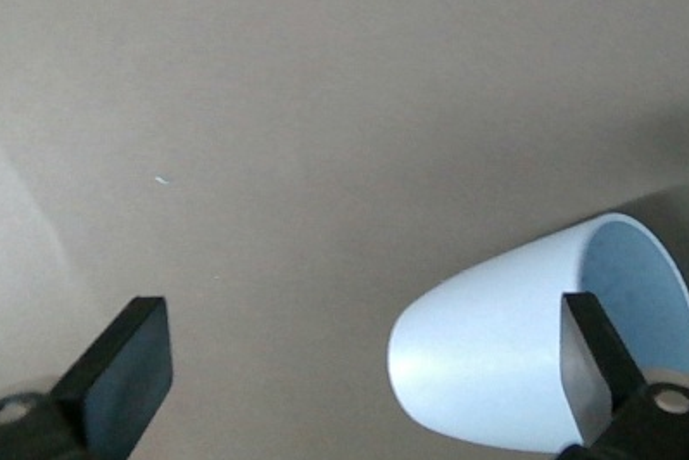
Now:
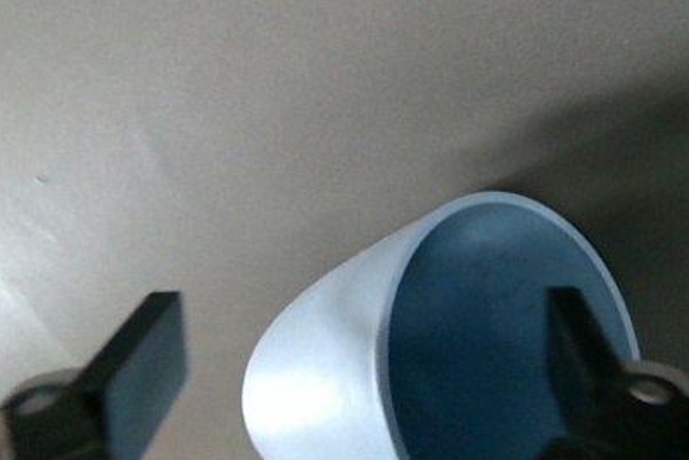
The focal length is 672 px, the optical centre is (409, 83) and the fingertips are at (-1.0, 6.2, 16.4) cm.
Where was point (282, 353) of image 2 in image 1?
[438, 321]
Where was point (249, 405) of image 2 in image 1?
[396, 366]
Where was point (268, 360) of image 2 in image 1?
[419, 328]
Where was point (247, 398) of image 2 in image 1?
[394, 360]
